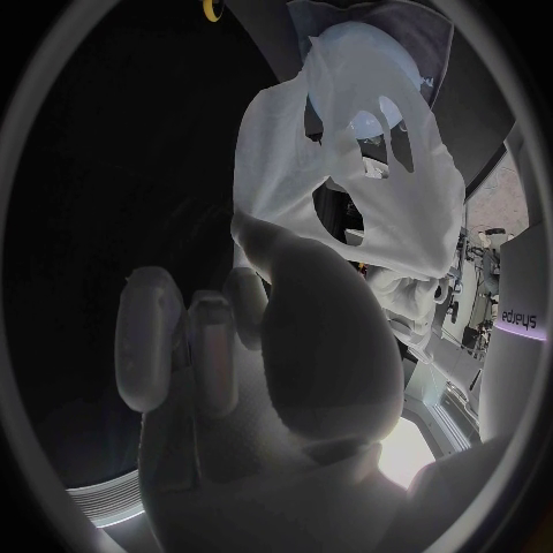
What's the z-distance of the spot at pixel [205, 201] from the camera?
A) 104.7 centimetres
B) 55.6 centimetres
B) 55.6 centimetres
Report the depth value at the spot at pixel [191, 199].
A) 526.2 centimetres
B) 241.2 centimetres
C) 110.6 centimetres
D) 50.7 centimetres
D) 50.7 centimetres
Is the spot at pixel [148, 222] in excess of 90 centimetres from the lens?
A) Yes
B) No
B) No
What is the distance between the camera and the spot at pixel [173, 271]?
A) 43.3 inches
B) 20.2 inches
B) 20.2 inches
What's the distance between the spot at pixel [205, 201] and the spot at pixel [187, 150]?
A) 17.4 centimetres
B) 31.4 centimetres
A) 17.4 centimetres
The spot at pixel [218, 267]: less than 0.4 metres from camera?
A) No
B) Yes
A) No
